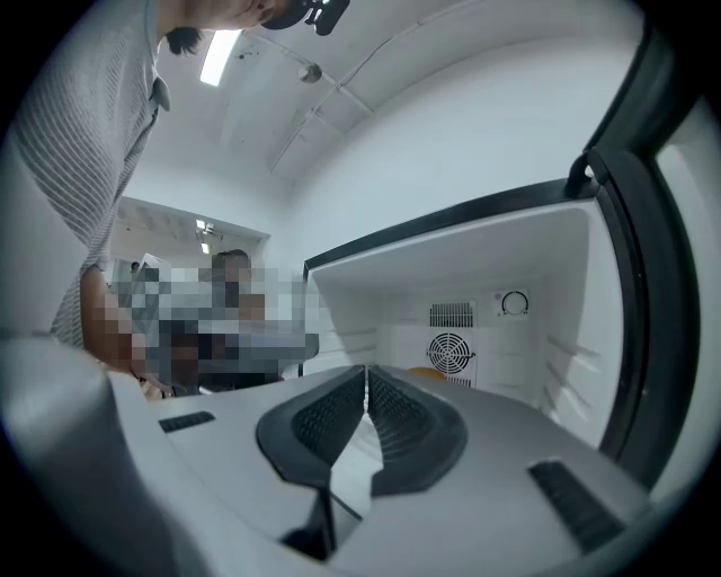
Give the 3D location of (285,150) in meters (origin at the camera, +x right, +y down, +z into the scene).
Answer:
(-1.054, -1.813, 1.839)

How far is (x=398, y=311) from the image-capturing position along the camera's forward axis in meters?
0.408

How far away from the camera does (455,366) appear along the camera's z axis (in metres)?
0.292

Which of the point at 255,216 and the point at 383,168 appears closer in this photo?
the point at 383,168

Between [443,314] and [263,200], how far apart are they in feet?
8.773

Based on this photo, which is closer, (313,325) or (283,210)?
(313,325)

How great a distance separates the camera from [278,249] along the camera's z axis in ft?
7.056

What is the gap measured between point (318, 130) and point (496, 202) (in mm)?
2473

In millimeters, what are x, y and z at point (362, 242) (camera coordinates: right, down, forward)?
(-2, -54, 218)

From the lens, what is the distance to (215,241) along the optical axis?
2.991 meters

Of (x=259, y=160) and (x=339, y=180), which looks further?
(x=259, y=160)

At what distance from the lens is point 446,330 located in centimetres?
32.1

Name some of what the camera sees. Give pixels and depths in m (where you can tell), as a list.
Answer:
- round fan grille [451,352]: 0.302 m
- orange food [425,371]

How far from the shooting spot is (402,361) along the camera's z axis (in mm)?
375

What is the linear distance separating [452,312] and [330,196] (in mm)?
1607

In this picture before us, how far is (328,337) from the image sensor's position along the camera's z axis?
312 mm

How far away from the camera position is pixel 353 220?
1.257m

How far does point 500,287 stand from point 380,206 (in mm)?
995
